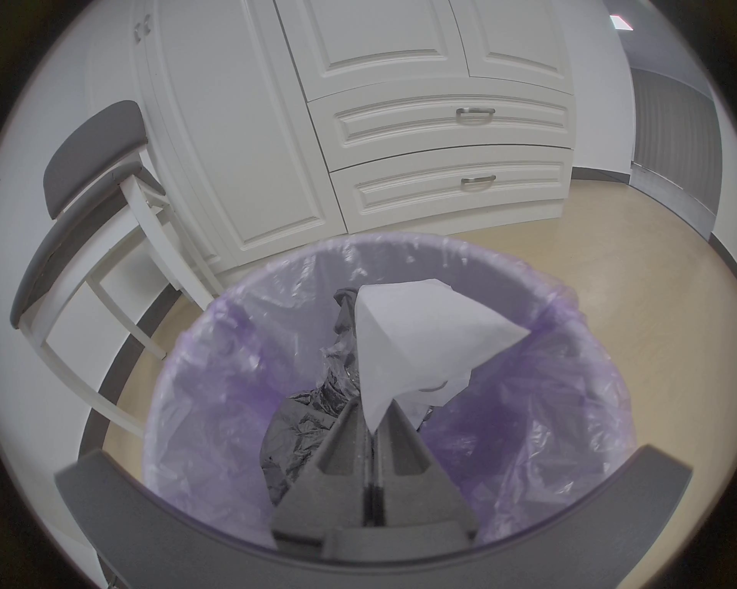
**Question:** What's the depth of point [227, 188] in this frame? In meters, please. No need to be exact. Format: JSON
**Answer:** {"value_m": 0.44}

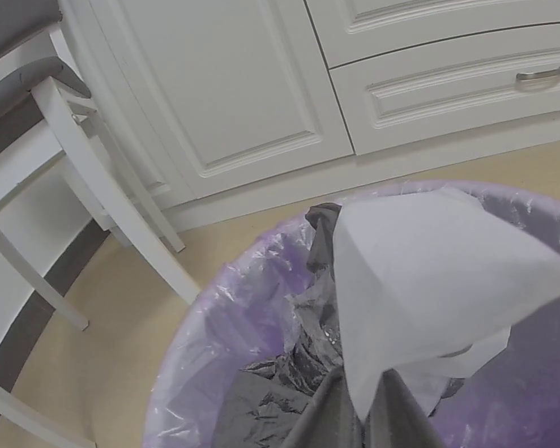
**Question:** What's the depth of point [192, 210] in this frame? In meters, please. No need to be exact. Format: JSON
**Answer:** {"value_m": 0.78}

